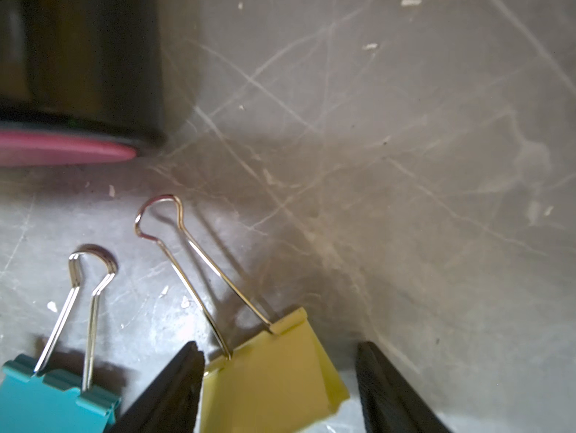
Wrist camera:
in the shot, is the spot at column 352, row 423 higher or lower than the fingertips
Lower.
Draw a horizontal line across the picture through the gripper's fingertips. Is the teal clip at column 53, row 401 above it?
No.
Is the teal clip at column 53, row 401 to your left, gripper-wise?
Yes.
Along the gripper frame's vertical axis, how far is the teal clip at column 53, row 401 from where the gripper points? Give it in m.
Down by 0.026m.
